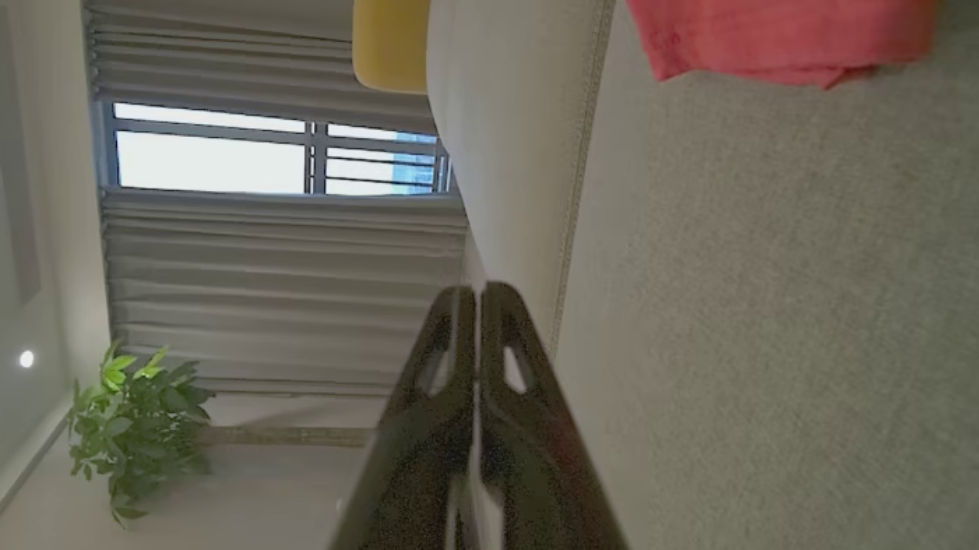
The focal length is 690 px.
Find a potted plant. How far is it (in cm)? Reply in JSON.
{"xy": [137, 420], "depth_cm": 323.6}
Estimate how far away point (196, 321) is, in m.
4.115
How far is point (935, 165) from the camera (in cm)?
14.8
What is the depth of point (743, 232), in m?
0.216
